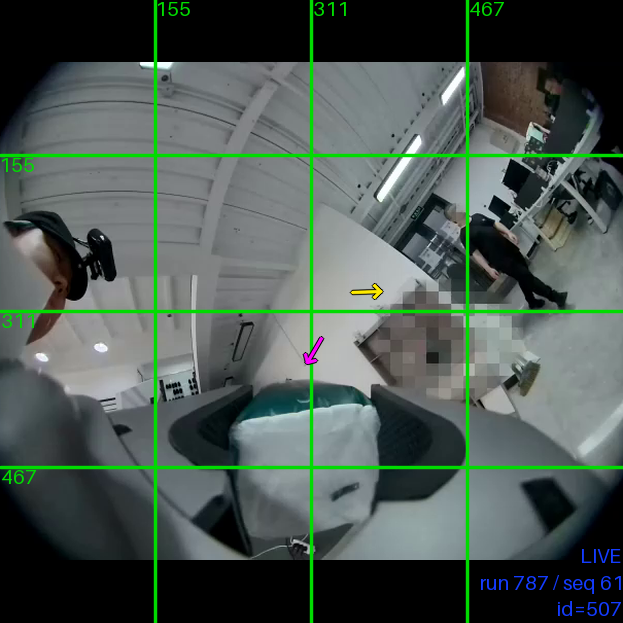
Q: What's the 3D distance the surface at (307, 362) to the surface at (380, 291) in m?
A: around 1.47 metres
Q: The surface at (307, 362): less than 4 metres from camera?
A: yes
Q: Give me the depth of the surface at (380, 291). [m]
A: around 1.45 metres
